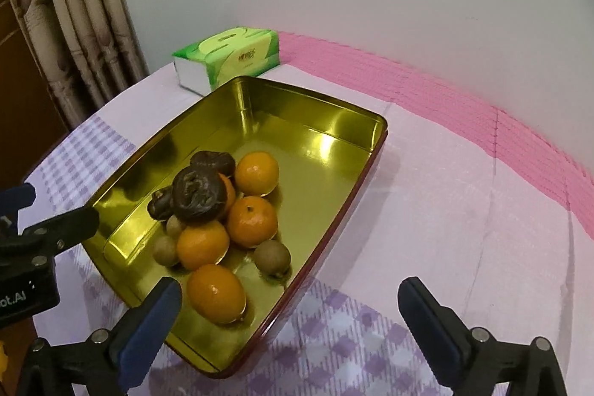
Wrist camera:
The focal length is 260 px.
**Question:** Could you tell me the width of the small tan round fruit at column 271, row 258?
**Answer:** roughly 0.027 m

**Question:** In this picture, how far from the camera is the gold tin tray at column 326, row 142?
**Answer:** roughly 0.265 m

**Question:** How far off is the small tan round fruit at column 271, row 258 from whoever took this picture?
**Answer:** roughly 0.175 m

